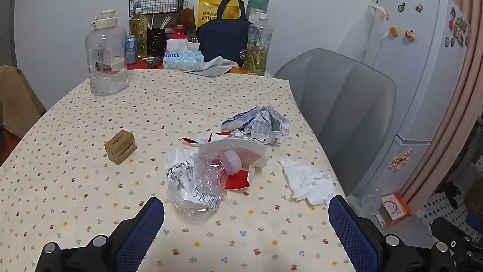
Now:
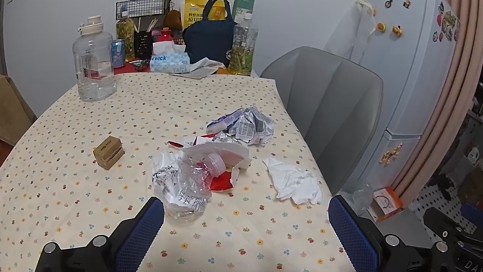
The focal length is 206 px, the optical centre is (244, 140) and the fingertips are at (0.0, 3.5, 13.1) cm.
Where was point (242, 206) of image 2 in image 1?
[257, 205]
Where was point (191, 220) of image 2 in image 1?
[205, 218]
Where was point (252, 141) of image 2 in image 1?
[267, 140]
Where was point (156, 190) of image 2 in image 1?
[170, 185]
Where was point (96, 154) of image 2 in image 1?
[107, 148]
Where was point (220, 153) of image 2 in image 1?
[237, 150]
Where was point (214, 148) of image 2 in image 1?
[231, 145]
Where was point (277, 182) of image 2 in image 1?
[293, 182]
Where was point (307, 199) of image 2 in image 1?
[322, 200]
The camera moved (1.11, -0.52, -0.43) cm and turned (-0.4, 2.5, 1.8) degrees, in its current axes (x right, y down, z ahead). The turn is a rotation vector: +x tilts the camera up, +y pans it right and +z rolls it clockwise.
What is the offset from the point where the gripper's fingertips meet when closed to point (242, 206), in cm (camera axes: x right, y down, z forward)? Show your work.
Same point in image 1: (257, 205)
Lens distortion: small
Corrected for the turn = (257, 205) rotated by (0.4, -2.5, -1.8) degrees = (250, 203)
Parallax in x = 250 − 242 = 8 px, too small to triangulate
Depth by eye ≈ 26.5 cm
Right of the camera ≈ -0.3 cm
Down from the camera ≈ 8.8 cm
From the fingertips = (right, down, depth) − fingertips = (-0.3, 8.8, 26.5) − (0.0, 3.5, 13.1) = (-0.3, 5.3, 13.4) cm
Between the fingers? no
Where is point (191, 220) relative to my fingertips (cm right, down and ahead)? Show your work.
Same point in image 1: (205, 218)
Lens distortion: small
Corrected for the turn = (205, 218) rotated by (0.4, -2.5, -1.8) degrees = (198, 218)
Parallax in x = 198 − 191 = 7 px, too small to triangulate
Depth by eye ≈ 23.4 cm
Right of the camera ≈ -6.5 cm
Down from the camera ≈ 9.9 cm
From the fingertips = (right, down, depth) − fingertips = (-6.5, 9.9, 23.4) − (0.0, 3.5, 13.1) = (-6.5, 6.4, 10.3) cm
Between the fingers? no
